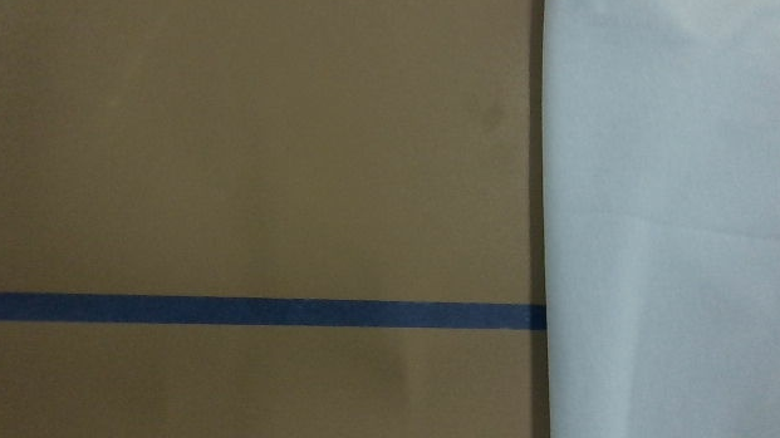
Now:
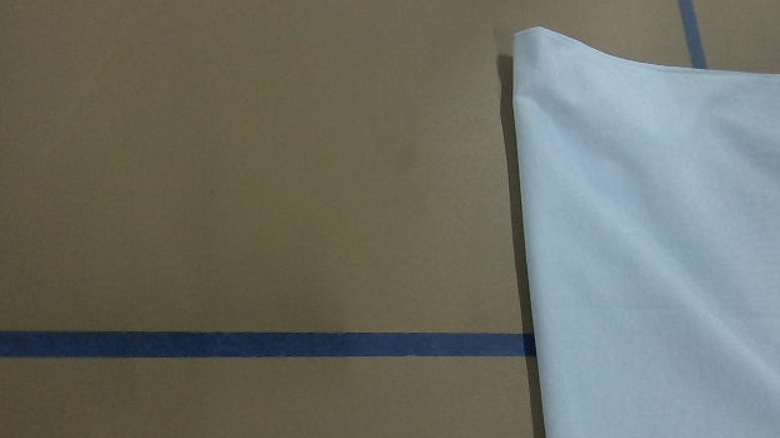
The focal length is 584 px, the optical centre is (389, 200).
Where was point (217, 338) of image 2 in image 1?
[301, 304]
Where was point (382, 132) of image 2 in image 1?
[470, 86]
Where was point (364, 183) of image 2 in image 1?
[453, 141]
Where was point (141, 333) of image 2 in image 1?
[220, 297]
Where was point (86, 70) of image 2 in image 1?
[154, 17]
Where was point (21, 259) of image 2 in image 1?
[92, 216]
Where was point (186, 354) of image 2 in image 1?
[268, 321]
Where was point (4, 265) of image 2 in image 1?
[74, 223]
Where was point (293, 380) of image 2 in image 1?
[382, 352]
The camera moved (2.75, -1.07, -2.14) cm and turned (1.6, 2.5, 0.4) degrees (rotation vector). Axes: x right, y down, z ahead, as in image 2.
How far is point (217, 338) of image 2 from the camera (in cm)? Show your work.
Match in image 1: (301, 304)
Lens distortion: small
Corrected for the turn = (301, 304) rotated by (-1.6, -2.5, -0.4) degrees = (275, 322)
Shift in x = 275 - 217 = 58 px
Pixels from centre = 275 - 389 = -114 px
Depth = (focal length * move right - pixels from centre * move ahead) / shift = (584 * 2.75 - (-114) * (-2.14)) / 58 = (1606 - 243.96) / 58 = 1362.04 / 58 = 23.5 cm
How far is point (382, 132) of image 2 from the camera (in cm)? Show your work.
Match in image 1: (470, 86)
Lens distortion: small
Corrected for the turn = (470, 86) rotated by (-1.6, -2.5, -0.4) degrees = (443, 103)
Shift in x = 443 - 382 = 61 px
Pixels from centre = 443 - 389 = 54 px
Depth = (focal length * move right - pixels from centre * move ahead) / shift = (584 * 2.75 - 54 * (-2.14)) / 61 = (1606 - (-115.56)) / 61 = 1721.56 / 61 = 28.2 cm
